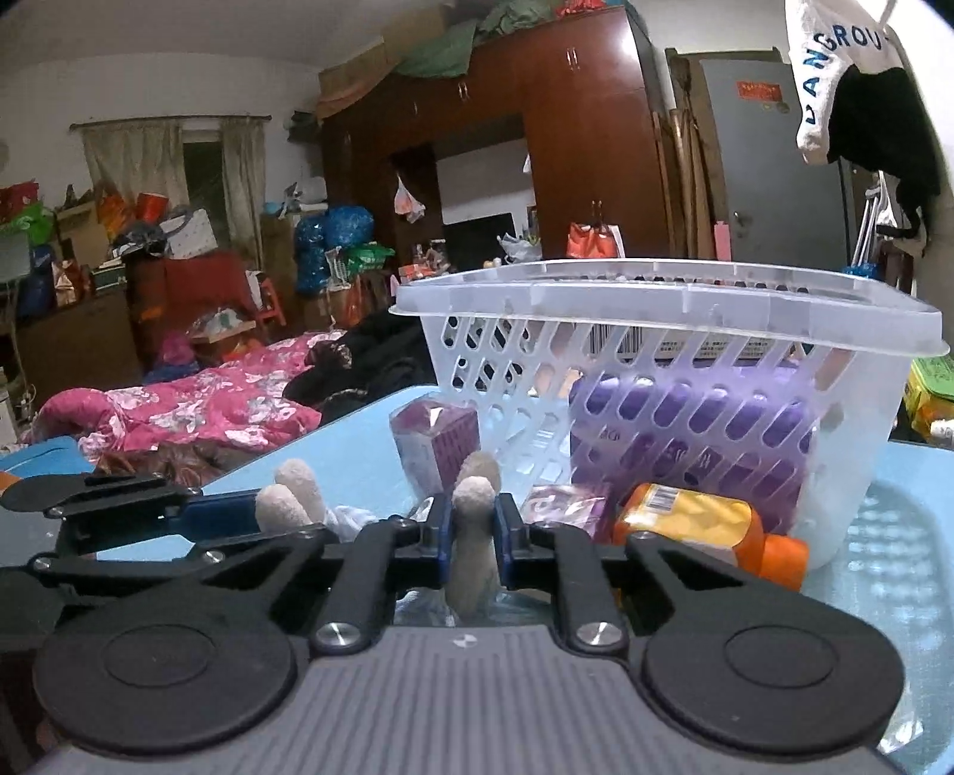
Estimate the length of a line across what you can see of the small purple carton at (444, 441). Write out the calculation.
Actual size ≈ 4.7 cm
Edges: (399, 456), (478, 431)
Apparent size = √((478 - 399)² + (456 - 431)²) = 83 px
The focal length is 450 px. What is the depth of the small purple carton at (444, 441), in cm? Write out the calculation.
Depth = focal length · actual size / apparent size = 450 · 4.7 / 83 = 25.5 cm
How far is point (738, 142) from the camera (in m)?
1.884
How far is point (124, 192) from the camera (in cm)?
227.5
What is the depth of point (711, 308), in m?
0.140
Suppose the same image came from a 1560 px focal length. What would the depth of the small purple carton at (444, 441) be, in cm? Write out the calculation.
Depth = focal length · actual size / apparent size = 1560 · 4.7 / 83 = 88.3 cm
